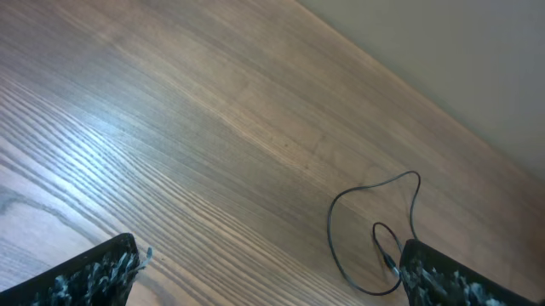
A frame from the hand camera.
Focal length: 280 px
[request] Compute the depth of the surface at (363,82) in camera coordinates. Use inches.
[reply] Approximately 24.2 inches.
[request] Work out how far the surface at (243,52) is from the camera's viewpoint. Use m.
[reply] Approximately 0.520 metres.
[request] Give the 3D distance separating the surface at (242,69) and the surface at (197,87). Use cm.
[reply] Approximately 9.4 centimetres.
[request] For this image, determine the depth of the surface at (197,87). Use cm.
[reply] Approximately 45.5 centimetres.
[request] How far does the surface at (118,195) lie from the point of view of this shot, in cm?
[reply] Approximately 35.1 centimetres.
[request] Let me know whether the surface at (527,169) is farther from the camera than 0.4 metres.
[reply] Yes.
